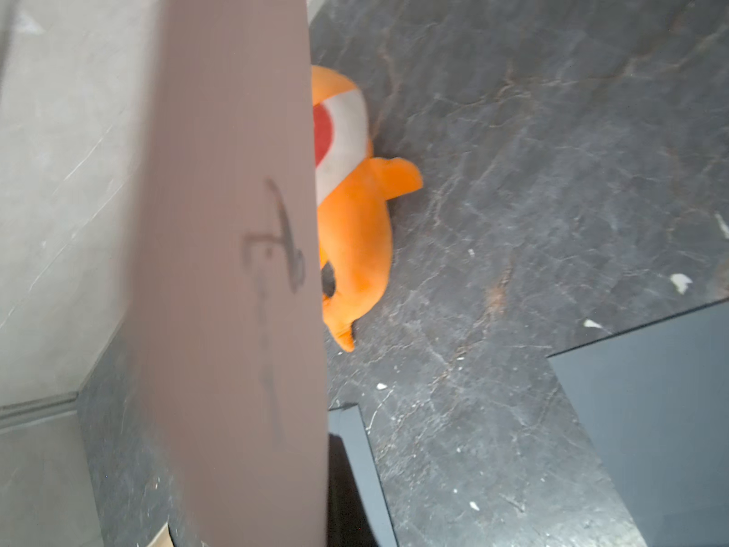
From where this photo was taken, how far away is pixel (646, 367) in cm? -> 20.8 centimetres
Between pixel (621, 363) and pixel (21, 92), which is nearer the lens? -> pixel (621, 363)
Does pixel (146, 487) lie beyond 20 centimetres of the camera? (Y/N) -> Y
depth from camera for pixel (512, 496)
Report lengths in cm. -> 23.7 centimetres
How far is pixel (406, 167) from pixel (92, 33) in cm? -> 31.5 centimetres
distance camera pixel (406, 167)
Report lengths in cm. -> 25.0 centimetres
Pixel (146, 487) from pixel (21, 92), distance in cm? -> 53.6 centimetres
